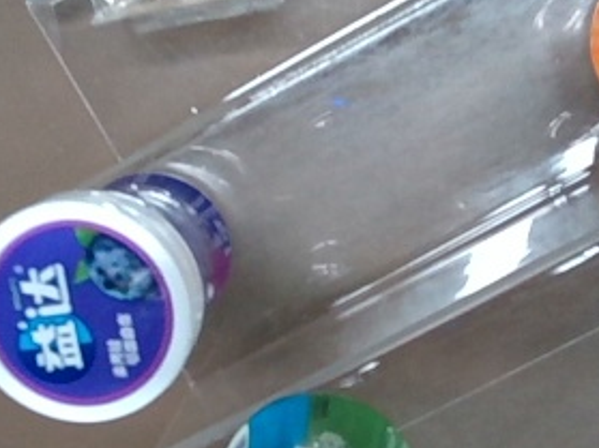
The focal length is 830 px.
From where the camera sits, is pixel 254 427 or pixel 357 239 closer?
pixel 254 427

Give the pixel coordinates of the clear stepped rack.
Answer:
(505,281)

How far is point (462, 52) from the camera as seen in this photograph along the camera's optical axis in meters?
0.34

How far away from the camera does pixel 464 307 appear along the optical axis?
0.23 meters

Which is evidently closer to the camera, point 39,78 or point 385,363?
point 385,363

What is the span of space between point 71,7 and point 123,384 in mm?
213

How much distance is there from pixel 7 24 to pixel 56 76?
3.0 cm

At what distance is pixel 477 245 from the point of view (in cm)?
34.0

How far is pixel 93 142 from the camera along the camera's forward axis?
36.6 cm

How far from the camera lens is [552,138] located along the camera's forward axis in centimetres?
34.4

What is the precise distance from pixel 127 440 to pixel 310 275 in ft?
0.38

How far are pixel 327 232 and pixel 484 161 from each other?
0.240 ft

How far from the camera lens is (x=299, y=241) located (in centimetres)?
36.1

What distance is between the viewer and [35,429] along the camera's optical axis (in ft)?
1.27

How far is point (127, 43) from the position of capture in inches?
14.08

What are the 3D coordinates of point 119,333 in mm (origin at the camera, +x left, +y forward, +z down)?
(42, 198, 26)

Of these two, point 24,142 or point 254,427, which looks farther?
point 24,142

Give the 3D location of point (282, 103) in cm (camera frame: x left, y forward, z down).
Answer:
(0.7, 35.3, -5.0)
